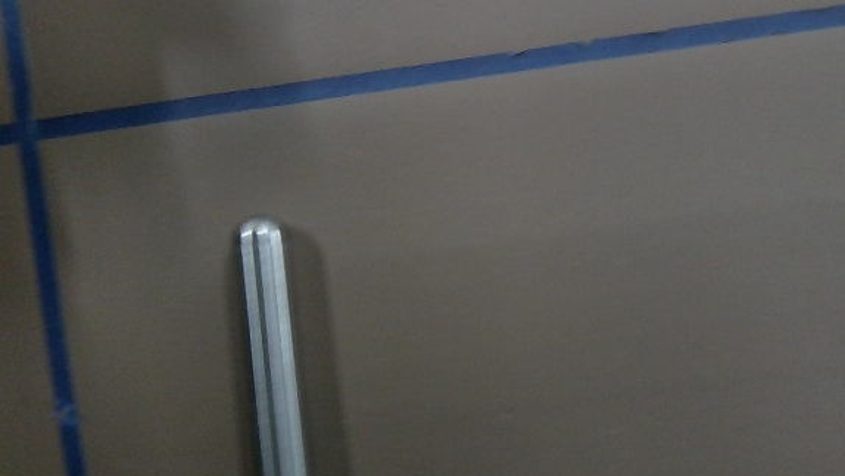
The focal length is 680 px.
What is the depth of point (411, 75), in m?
0.314
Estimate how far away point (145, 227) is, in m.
0.319
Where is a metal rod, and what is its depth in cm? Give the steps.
Position in the image: (274, 369)
Opposite edges: (252, 378), (296, 373)
Size in pixels = √((296 − 252)² + (378 − 373)²) = 44 px
Physical size ≈ 1.9 cm
Distance from the camera = focal length × physical size / size in pixels = 680 × 1.9 / 44 = 29.4 cm
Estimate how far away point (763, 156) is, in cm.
30.6
